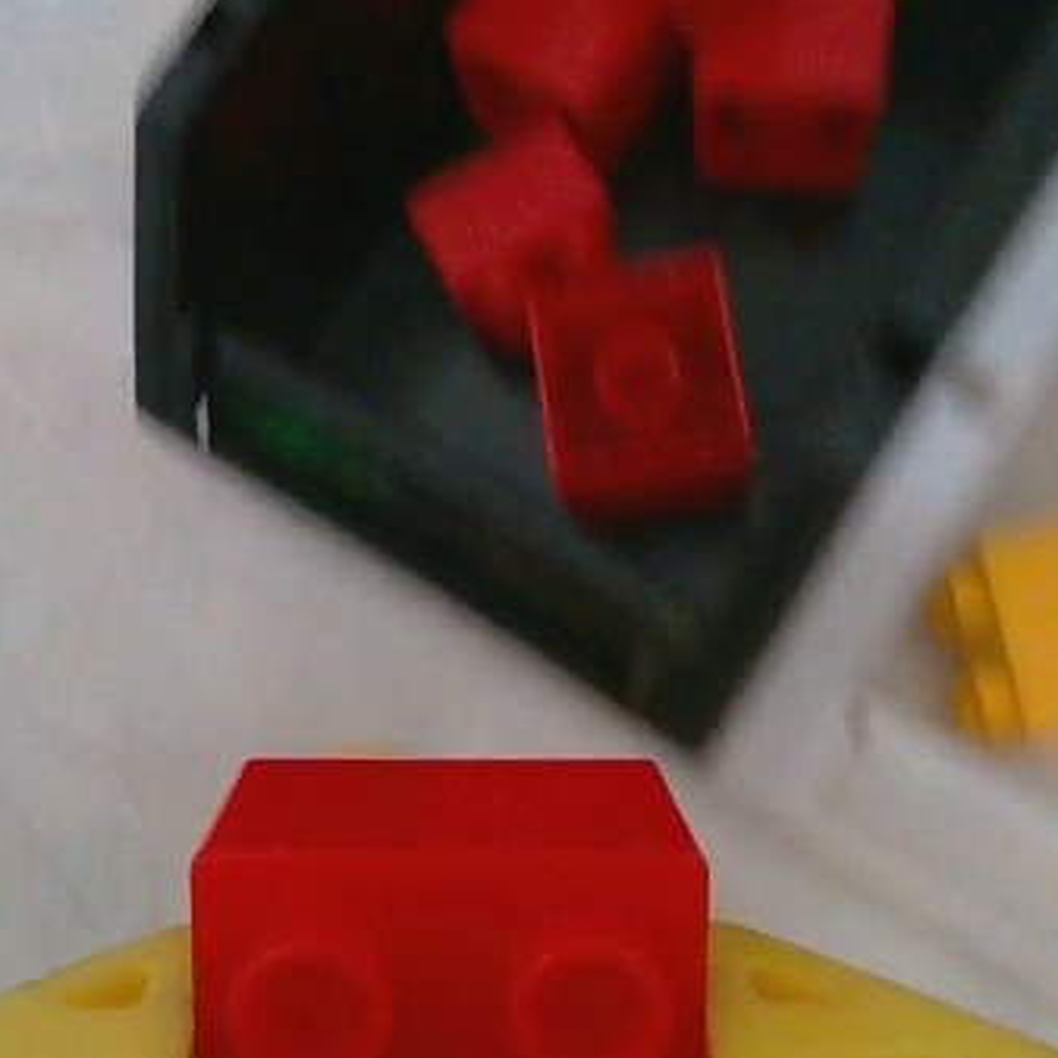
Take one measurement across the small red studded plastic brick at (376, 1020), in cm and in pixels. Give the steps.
Real span ~ 3.1 cm
Endpoints: (196, 1020), (707, 1020)
Span in the image = 707 - 196 = 511 px
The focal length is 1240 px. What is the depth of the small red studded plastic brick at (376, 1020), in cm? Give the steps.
Depth = focal length * real span / span in the image = 1240 * 3.1 / 511 = 7.5 cm
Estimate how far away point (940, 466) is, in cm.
14.9
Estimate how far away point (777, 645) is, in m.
0.172
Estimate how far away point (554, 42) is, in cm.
22.2
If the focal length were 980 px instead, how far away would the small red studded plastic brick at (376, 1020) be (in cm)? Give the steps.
Depth = focal length * real span / span in the image = 980 * 3.1 / 511 = 5.9 cm
